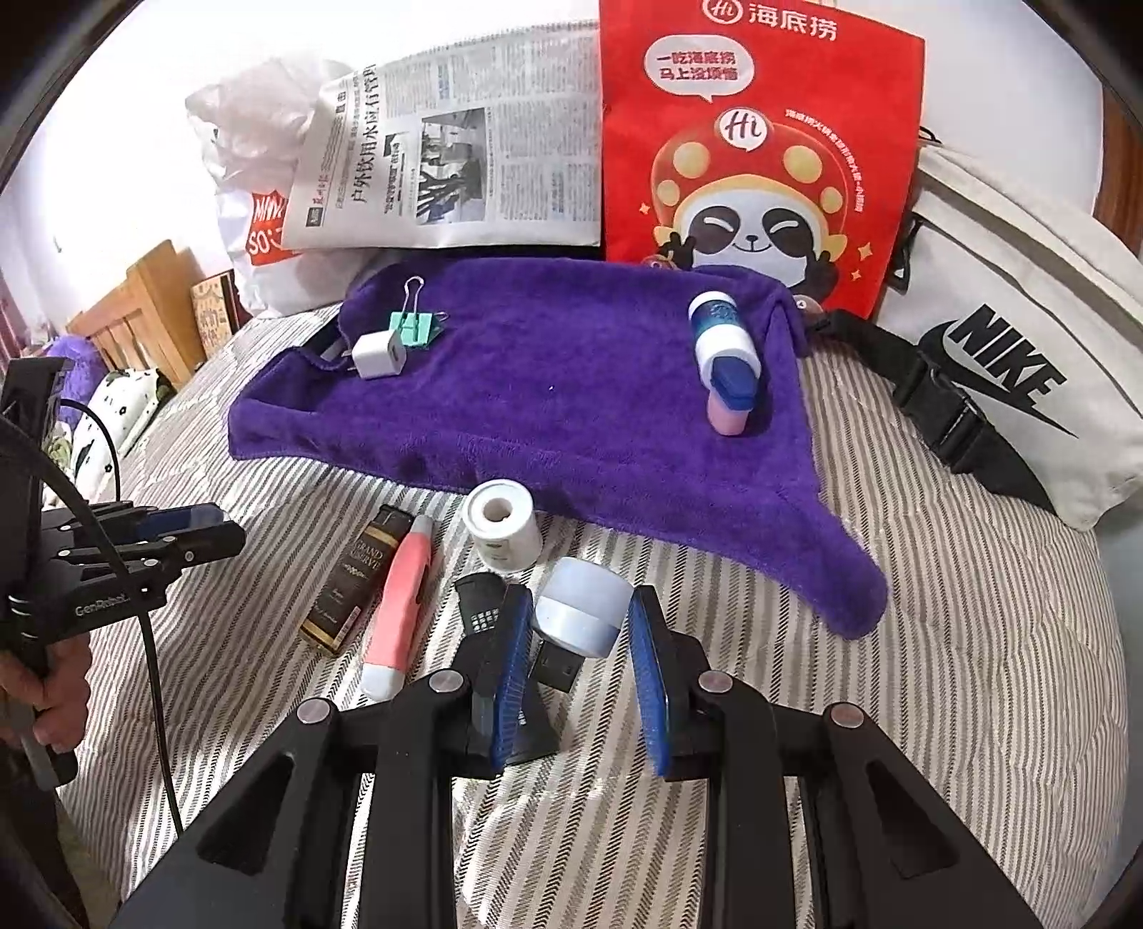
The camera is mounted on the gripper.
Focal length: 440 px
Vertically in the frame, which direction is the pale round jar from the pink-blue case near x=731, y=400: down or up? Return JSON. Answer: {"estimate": "down"}
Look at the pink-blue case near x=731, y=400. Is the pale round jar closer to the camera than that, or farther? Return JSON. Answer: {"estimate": "closer"}
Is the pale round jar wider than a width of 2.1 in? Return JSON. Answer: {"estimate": false}
